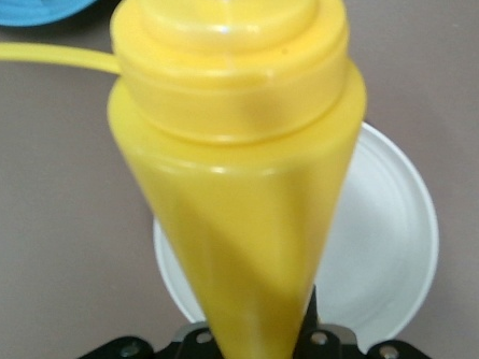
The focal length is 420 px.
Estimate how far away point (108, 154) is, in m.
0.318
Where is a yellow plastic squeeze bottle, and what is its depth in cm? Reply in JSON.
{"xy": [238, 98], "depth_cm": 5.9}
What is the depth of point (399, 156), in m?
0.278
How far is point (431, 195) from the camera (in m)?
0.304
